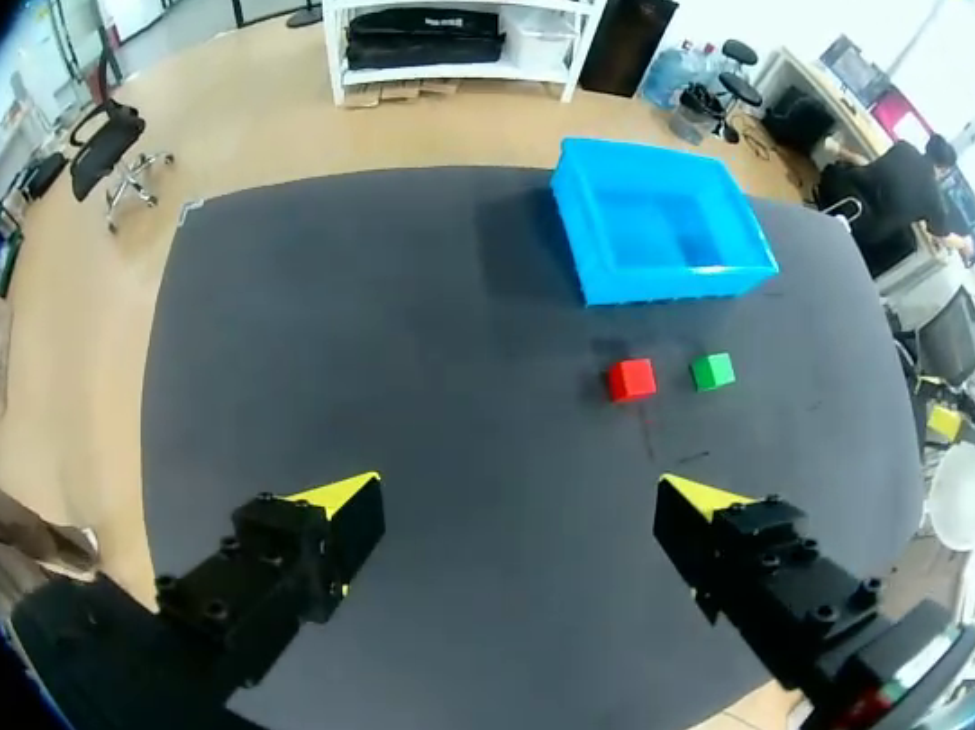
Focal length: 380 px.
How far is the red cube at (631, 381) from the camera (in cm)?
33.5
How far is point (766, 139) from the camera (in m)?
2.011
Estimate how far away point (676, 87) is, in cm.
162.6
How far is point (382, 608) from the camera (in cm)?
22.6
